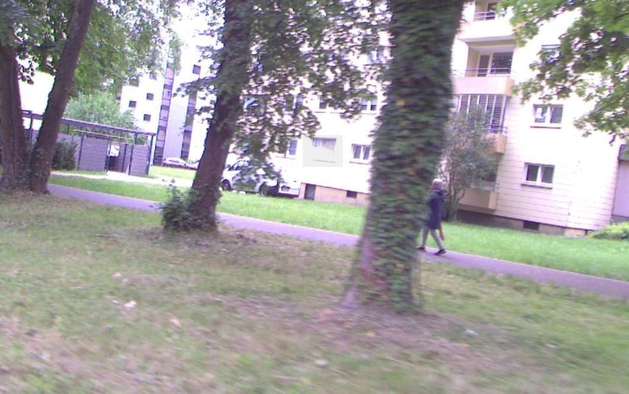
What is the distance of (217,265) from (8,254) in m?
2.87

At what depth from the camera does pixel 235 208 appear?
20.5 meters

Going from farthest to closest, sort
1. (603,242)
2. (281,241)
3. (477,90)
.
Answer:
(477,90) > (603,242) > (281,241)

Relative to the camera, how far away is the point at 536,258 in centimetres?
1465

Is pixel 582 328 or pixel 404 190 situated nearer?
pixel 404 190

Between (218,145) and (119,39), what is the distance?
9.02 meters

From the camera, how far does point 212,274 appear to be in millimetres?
8112

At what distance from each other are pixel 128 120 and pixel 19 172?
98.7ft

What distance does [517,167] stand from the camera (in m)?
26.5

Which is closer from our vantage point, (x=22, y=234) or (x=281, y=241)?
(x=22, y=234)

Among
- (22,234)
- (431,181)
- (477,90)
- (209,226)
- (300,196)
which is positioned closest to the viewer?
(431,181)

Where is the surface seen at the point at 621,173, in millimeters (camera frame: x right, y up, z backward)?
(15136, 1105, -28102)

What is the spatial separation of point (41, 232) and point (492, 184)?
23066 millimetres

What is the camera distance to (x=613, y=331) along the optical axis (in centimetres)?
717

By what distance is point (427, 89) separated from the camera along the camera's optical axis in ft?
17.7

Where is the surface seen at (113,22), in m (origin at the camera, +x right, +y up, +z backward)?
(-6.56, 5.51, -19.22)

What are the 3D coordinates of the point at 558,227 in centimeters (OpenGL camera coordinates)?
(1067, -130, -2500)

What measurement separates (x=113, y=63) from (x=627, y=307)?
22.9 meters

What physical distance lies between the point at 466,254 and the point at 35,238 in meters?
9.67

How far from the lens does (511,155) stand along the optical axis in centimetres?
2685

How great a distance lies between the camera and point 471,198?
27.3 m

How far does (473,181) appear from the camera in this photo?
29.3 meters

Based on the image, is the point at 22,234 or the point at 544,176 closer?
the point at 22,234
